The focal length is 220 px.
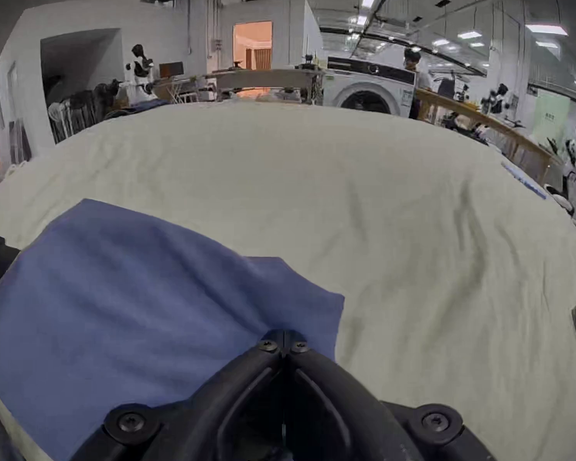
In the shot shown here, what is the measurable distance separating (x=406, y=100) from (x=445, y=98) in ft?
1.020

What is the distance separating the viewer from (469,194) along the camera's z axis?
0.895 feet

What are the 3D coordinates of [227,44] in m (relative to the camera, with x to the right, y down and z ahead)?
(-1.692, -5.322, 4.661)

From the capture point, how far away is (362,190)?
9.94 inches

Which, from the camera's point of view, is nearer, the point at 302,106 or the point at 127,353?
the point at 127,353

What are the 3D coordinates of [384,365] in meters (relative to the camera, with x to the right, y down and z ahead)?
(0.061, 0.084, 0.112)

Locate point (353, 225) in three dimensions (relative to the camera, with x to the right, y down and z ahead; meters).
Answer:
(0.062, -0.005, 0.202)

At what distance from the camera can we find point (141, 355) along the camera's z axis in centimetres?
9.8

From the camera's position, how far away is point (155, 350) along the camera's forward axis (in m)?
0.103

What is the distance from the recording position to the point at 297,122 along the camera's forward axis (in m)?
0.499

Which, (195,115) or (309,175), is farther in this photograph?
(195,115)

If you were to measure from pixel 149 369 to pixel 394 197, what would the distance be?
285 mm

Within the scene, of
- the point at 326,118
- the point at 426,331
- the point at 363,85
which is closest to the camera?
the point at 426,331

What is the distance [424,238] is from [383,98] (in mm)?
1419

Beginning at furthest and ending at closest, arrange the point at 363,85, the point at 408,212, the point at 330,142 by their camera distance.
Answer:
the point at 363,85 → the point at 330,142 → the point at 408,212

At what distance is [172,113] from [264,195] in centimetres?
70.9

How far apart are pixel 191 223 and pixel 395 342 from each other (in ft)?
0.644

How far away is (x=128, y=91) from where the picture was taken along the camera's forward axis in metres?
3.271

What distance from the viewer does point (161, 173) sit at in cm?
27.1

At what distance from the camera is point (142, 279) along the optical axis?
0.139 metres

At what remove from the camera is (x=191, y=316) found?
4.81 inches

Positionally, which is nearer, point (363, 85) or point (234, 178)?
point (234, 178)

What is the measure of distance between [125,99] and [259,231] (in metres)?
5.423
